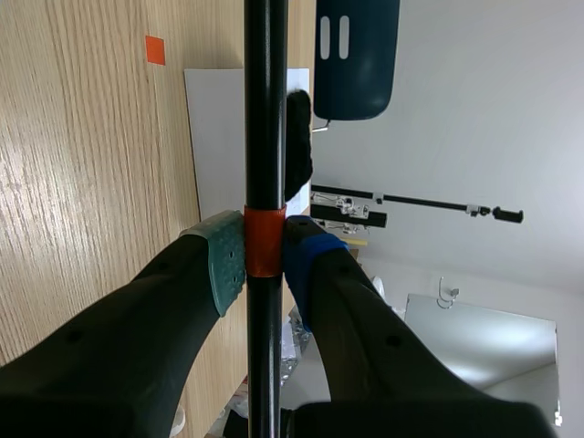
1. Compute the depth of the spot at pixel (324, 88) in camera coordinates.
1067 mm
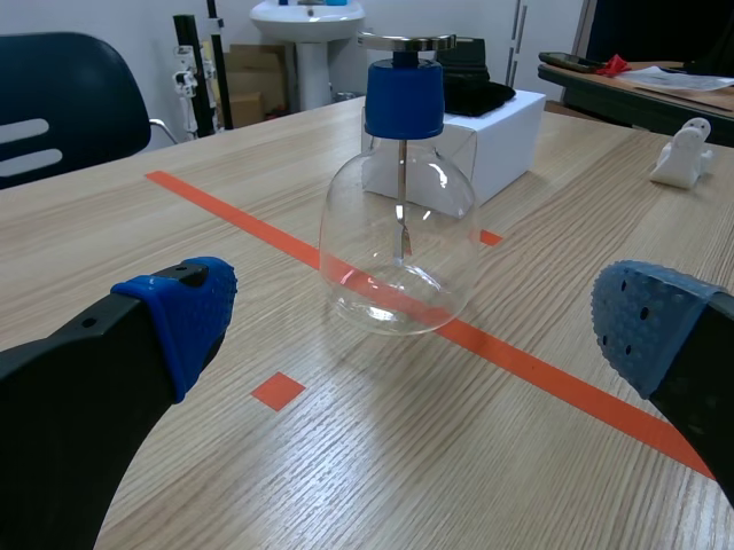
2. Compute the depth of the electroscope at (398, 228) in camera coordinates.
220 mm
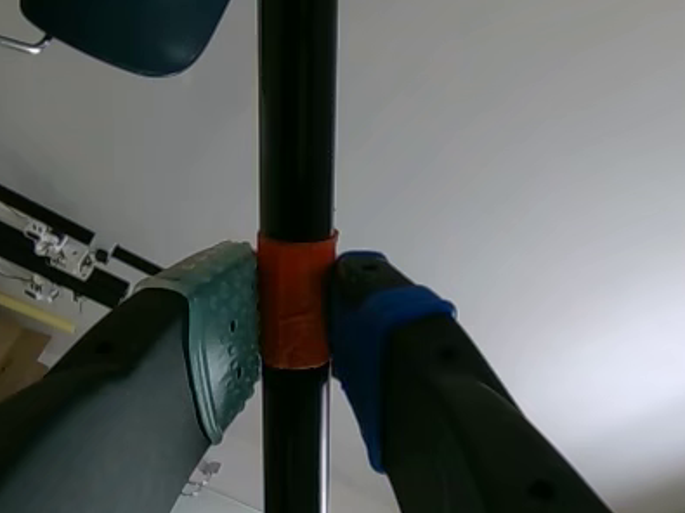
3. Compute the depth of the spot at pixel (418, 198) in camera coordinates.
1367 mm
